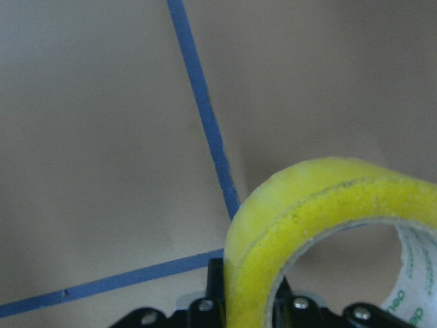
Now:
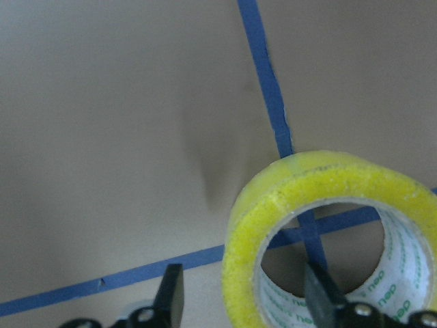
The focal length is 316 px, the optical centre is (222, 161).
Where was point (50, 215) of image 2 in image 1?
[21, 233]
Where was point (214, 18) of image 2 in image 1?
[164, 69]
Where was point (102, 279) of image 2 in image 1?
[65, 290]
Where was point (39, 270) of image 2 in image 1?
[9, 282]
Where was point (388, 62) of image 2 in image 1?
[307, 108]
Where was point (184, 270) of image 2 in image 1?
[138, 283]
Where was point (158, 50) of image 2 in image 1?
[116, 94]
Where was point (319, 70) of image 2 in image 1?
[251, 114]
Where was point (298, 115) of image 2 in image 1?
[234, 150]
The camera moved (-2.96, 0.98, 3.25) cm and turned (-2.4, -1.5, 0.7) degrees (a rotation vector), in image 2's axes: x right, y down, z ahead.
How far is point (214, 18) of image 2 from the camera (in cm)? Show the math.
Match in image 1: (164, 69)
Lens distortion: small
With the camera's turn undone = (164, 69) rotated by (2.4, 1.5, -0.7) degrees = (171, 56)
Parallax in x = 171 - 214 = -43 px
Pixels from centre = 171 - 222 = -51 px
Depth = (focal length * move right - pixels from centre * move ahead) / parallax = (316 * (-2.96) - (-51) * 3.25) / (-43) = (-935.36 - (-165.75)) / (-43) = -769.61 / (-43) = 17.9 cm
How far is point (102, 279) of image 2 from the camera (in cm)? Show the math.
Match in image 1: (65, 290)
Lens distortion: small
With the camera's turn undone = (65, 290) rotated by (2.4, 1.5, -0.7) degrees = (79, 275)
Parallax in x = 79 - 102 = -23 px
Pixels from centre = 79 - 222 = -143 px
Depth = (focal length * move right - pixels from centre * move ahead) / parallax = (316 * (-2.96) - (-143) * 3.25) / (-23) = (-935.36 - (-464.75)) / (-23) = -470.61 / (-23) = 20.5 cm
